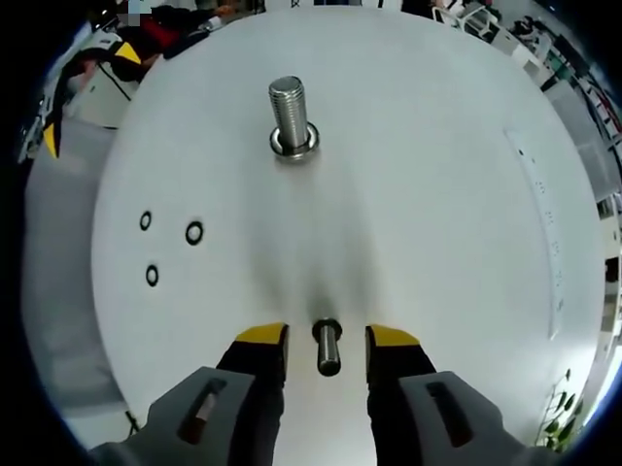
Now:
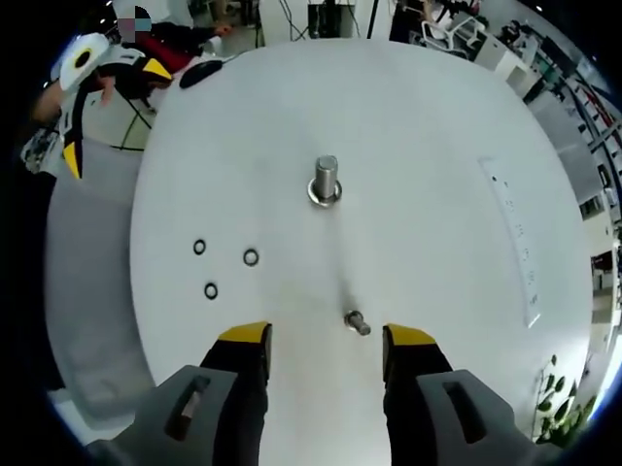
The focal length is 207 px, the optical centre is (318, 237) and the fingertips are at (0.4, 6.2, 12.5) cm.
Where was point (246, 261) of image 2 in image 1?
[188, 238]
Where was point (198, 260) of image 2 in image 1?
[143, 237]
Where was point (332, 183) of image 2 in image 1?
[301, 123]
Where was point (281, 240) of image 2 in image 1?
[234, 208]
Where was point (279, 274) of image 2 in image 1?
[229, 254]
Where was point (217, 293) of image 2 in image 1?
[157, 279]
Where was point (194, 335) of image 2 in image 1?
[138, 329]
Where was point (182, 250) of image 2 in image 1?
[131, 227]
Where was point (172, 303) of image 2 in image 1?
[119, 289]
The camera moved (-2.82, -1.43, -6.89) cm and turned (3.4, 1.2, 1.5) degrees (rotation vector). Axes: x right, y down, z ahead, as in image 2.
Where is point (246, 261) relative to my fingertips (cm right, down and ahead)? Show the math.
Same point in image 1: (188, 238)
Lens distortion: too large to triangulate
Estimated depth ≈ 20.8 cm
Right of the camera ≈ -7.6 cm
Down from the camera ≈ 2.6 cm
From the fingertips = (right, down, depth) - fingertips = (-7.6, 2.6, 20.8) - (0.4, 6.2, 12.5) = (-8.0, -3.6, 8.3) cm
Between the fingers? no
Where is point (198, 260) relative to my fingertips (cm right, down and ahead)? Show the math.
Same point in image 1: (143, 237)
Lens distortion: too large to triangulate
Estimated depth ≈ 20.7 cm
Right of the camera ≈ -13.7 cm
Down from the camera ≈ 2.7 cm
From the fingertips = (right, down, depth) - fingertips = (-13.7, 2.7, 20.7) - (0.4, 6.2, 12.5) = (-14.1, -3.5, 8.2) cm
Between the fingers? no
